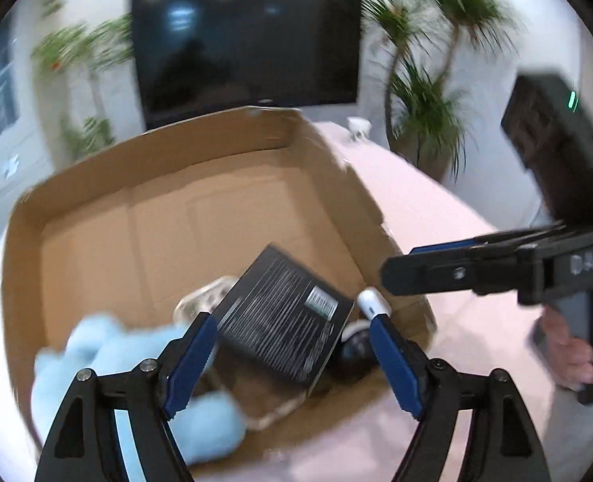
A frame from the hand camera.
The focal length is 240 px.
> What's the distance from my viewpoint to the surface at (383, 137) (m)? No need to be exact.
Close to 1.52 m.
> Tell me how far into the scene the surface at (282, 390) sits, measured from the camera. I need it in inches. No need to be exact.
It's roughly 8 in from the lens.
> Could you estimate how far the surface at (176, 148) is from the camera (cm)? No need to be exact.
27 cm.
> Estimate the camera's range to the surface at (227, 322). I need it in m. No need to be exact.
Depth: 0.18 m.
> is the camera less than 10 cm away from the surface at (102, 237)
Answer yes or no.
No.
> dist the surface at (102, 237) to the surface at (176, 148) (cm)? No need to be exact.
15 cm or so.
